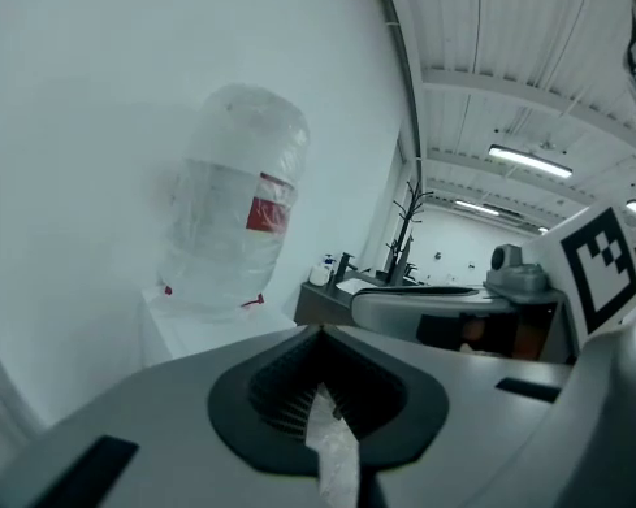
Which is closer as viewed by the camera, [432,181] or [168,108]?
[168,108]

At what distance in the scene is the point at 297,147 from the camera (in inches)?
14.18

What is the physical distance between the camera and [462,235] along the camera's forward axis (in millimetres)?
4292

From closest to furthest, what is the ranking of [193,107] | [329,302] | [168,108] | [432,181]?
[168,108], [193,107], [329,302], [432,181]

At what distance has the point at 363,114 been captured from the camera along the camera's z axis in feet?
3.477

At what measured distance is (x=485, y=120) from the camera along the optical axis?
160.9 centimetres

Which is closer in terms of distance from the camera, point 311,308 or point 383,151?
point 311,308

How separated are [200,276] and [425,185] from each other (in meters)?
4.894

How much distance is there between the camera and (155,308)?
348mm

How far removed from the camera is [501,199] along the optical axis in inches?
128.91

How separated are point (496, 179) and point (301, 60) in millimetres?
4047

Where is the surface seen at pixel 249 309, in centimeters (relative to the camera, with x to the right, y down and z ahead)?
(-16.5, 13.6, 45.3)

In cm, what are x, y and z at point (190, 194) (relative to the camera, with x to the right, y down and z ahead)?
(-21.8, -9.8, 29.1)

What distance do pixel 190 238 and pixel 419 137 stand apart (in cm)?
318.2

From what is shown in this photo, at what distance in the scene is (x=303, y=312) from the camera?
3.567 ft

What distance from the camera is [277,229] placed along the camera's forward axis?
37.9 centimetres

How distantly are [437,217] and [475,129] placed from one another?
2872mm

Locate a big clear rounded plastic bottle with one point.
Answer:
[234, 198]
